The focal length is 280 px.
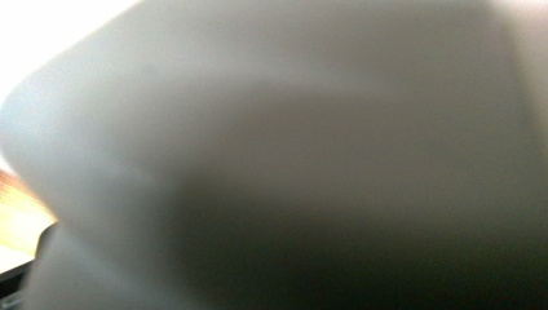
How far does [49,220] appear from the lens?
14.5 cm
